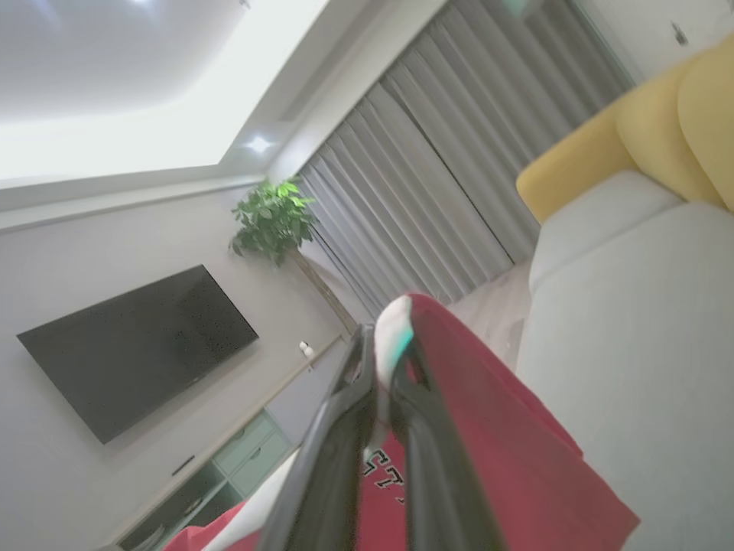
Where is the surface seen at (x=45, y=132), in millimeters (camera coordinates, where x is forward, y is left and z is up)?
(2144, 1782, 791)

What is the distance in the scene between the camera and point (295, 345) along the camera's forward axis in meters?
3.33

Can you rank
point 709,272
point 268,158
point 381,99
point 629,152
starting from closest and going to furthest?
point 709,272
point 629,152
point 381,99
point 268,158

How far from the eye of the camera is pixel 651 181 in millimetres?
1526

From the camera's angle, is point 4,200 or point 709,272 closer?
point 709,272

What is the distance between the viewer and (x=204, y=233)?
326.6cm

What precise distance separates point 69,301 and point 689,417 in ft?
9.34

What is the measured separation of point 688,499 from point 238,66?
3295 millimetres

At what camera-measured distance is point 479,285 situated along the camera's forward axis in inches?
146.35

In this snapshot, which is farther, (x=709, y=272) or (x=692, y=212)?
(x=692, y=212)

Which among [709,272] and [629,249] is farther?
[629,249]

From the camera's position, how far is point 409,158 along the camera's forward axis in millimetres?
3639

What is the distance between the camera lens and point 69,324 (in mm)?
2129

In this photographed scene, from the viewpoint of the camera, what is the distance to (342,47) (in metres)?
3.39

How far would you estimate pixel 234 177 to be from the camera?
3.86 meters

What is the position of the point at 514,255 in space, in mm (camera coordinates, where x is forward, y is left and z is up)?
(3496, -1376, 189)

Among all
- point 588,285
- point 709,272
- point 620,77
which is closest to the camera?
point 709,272

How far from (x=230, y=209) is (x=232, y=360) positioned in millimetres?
1530

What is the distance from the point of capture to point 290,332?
3.36m

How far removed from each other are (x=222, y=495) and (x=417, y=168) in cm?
304.0

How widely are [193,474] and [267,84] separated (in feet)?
8.55

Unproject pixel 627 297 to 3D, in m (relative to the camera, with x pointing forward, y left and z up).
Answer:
(0.771, -0.552, -0.045)

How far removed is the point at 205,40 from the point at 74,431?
2.48 metres
